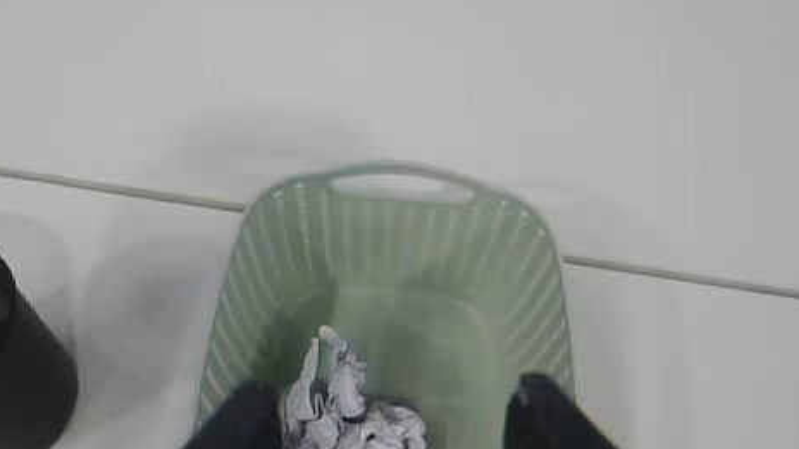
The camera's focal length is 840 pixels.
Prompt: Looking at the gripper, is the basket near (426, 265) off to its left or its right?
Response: To reach the basket near (426, 265), the hand has to go right.

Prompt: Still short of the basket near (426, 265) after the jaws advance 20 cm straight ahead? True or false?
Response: True.

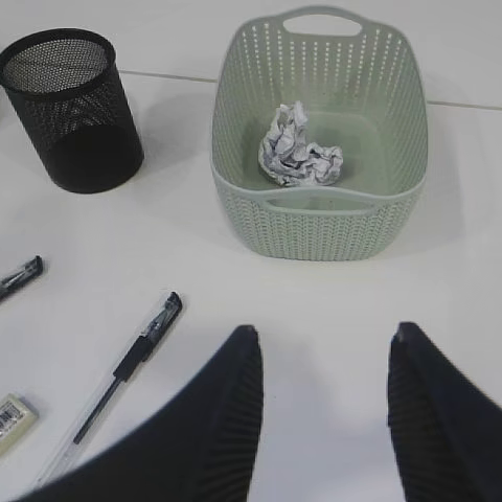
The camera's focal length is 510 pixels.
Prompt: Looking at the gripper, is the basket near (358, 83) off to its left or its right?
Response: To reach the basket near (358, 83), the hand has to go right.

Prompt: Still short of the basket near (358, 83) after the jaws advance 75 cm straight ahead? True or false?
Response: False.

